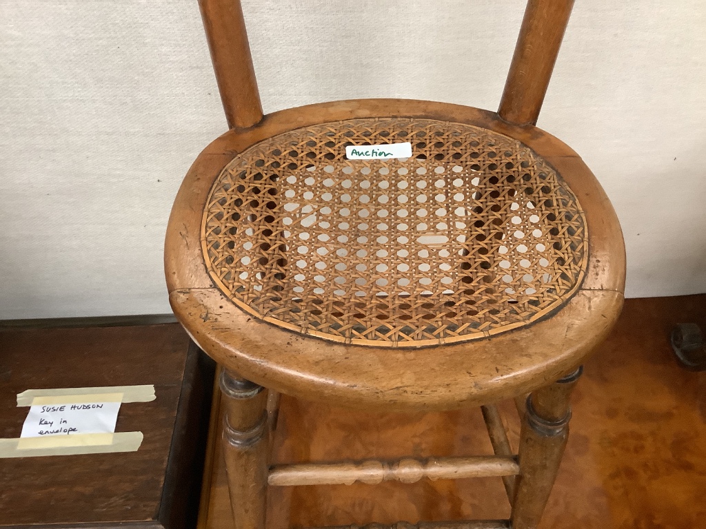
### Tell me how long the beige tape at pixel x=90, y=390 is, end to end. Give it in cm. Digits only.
16.2

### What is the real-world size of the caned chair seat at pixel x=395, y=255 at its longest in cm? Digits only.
36.9

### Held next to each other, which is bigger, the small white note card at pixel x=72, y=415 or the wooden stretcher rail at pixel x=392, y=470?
wooden stretcher rail

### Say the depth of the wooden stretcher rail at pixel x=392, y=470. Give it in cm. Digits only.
75.3

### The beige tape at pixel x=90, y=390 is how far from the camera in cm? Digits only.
95.8

